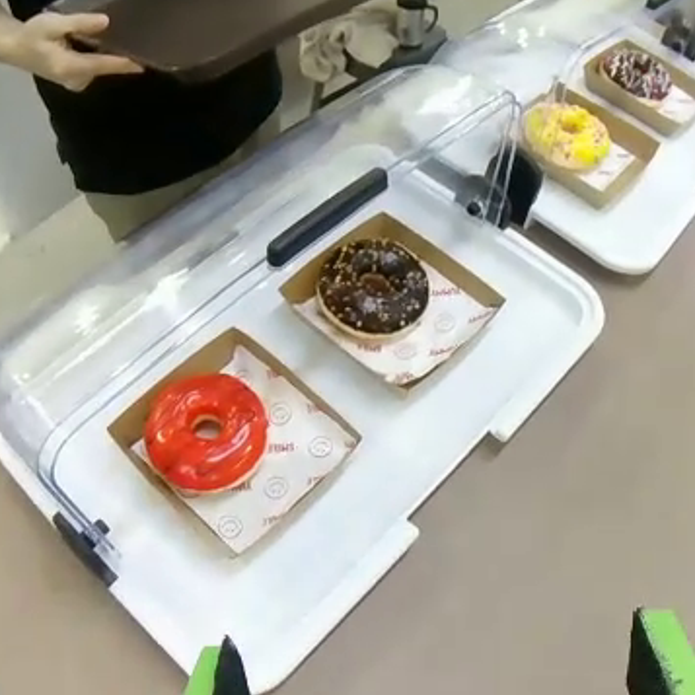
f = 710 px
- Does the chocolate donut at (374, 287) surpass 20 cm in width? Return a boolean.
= False
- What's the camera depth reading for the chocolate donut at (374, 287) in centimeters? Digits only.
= 56.7
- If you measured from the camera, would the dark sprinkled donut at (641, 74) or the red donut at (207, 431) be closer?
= red donut
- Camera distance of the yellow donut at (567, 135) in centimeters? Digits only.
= 66.8
